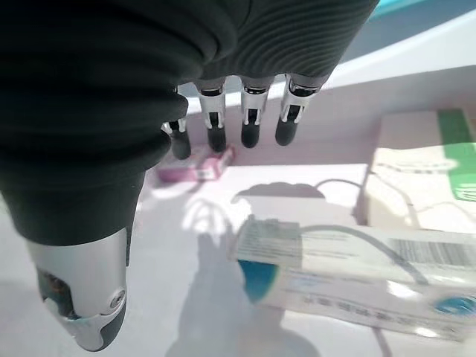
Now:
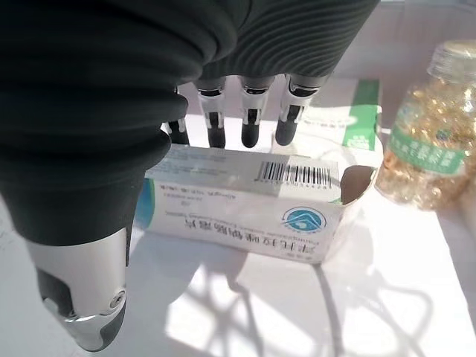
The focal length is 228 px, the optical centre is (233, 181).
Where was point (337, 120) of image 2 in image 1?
[432, 164]
